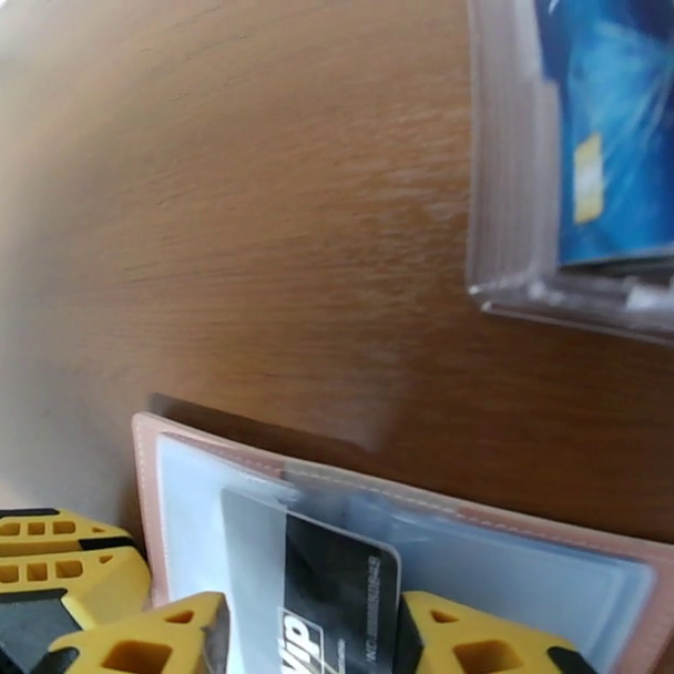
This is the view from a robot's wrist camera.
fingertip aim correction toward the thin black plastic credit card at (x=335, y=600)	0mm to the left and 8mm down
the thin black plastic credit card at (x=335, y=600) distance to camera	98mm
